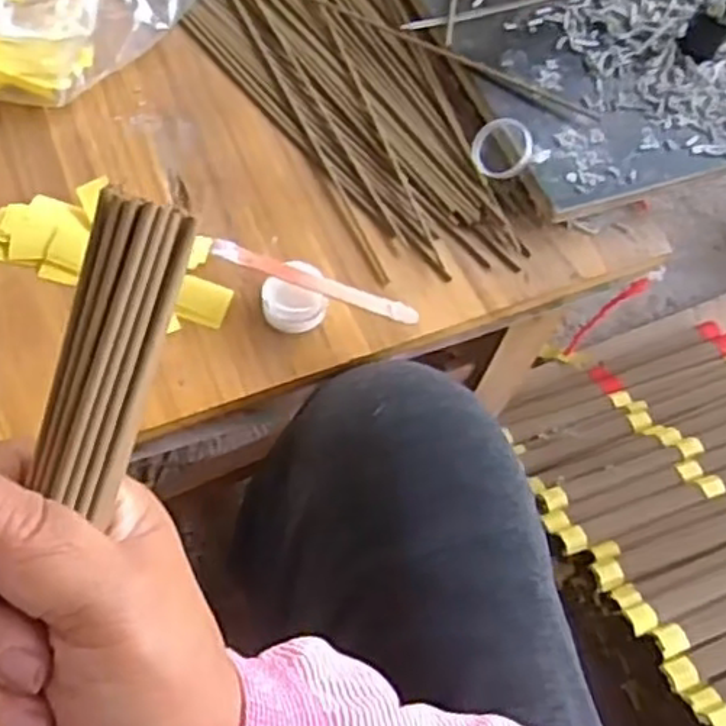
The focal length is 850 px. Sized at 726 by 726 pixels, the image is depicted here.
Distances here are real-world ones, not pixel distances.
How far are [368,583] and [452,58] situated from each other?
1.177ft

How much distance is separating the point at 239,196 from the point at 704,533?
0.512 metres

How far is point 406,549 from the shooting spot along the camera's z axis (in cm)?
41.5

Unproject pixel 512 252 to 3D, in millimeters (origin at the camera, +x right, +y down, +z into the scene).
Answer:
(90, -69, 531)

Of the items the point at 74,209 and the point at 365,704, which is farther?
the point at 74,209

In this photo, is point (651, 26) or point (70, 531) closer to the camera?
point (70, 531)

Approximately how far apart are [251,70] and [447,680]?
398 millimetres

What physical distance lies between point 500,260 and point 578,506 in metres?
0.361

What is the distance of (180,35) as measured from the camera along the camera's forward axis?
0.574 m

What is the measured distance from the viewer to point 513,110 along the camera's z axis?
55.3 centimetres

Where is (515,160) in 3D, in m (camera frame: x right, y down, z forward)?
(0.095, -0.130, 0.543)

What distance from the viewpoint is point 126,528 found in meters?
0.224

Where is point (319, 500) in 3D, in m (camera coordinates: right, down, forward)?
(-0.023, 0.069, 0.443)

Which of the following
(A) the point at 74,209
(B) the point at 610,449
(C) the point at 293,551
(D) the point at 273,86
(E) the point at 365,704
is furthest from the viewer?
(B) the point at 610,449

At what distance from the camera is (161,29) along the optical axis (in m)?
0.562

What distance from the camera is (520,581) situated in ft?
1.413

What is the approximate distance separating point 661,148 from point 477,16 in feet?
0.508

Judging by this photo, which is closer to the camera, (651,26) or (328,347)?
(328,347)

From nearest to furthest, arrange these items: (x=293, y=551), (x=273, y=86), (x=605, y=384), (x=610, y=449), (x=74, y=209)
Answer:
1. (x=293, y=551)
2. (x=74, y=209)
3. (x=273, y=86)
4. (x=610, y=449)
5. (x=605, y=384)

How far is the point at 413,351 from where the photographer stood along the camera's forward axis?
0.522 metres

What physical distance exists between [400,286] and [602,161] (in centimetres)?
15.5

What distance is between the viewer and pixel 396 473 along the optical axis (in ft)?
1.390

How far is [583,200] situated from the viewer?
53.3cm
